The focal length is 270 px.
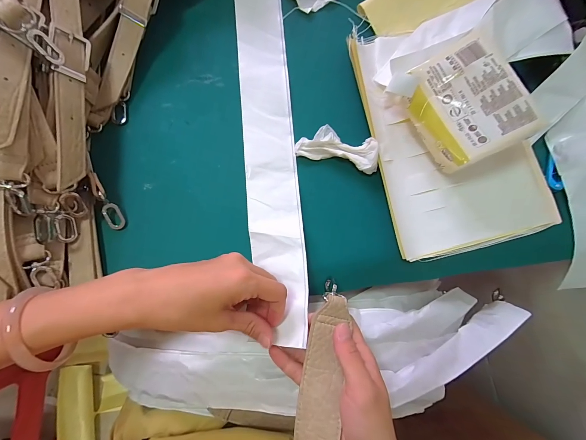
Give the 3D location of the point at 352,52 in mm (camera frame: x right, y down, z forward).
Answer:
(72, -201, 319)

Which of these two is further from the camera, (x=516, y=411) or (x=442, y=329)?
(x=516, y=411)

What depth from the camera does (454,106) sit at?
287 mm

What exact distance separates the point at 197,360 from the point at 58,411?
3.279 ft

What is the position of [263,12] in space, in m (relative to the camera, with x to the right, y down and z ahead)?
(-0.039, -0.269, 0.347)

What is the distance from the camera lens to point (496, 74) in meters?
0.27

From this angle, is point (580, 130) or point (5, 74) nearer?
point (5, 74)

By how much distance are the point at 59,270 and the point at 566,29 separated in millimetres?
626

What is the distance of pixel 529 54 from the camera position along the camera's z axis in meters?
0.31

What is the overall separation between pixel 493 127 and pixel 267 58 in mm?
268

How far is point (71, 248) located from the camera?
27.6 cm

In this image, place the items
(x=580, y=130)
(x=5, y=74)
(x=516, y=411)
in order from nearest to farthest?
(x=5, y=74)
(x=580, y=130)
(x=516, y=411)

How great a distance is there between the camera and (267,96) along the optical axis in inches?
12.93

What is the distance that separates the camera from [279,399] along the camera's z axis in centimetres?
26.4

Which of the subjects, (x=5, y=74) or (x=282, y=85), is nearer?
(x=5, y=74)

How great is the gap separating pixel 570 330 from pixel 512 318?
1.003 feet

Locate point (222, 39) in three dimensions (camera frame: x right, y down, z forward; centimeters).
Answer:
(-9.1, -23.2, 34.2)

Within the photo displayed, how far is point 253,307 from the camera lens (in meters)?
0.27

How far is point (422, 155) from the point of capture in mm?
321

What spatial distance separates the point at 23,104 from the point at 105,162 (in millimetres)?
88

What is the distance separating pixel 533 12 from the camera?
12.42 inches

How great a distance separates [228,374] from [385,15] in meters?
0.48

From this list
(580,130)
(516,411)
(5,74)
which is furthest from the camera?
(516,411)
